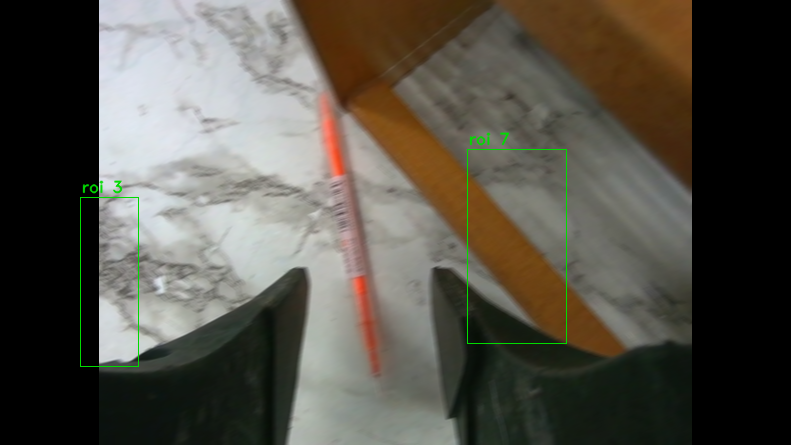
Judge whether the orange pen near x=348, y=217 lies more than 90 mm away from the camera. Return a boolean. True
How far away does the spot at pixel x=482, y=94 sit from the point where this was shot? 200 mm
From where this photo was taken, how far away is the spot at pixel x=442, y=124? 199 mm
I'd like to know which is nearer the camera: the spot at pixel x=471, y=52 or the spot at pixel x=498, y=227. The spot at pixel x=498, y=227
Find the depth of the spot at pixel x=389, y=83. 199 mm
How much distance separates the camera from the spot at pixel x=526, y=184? 192 mm
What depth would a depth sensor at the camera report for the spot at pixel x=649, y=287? 181 mm
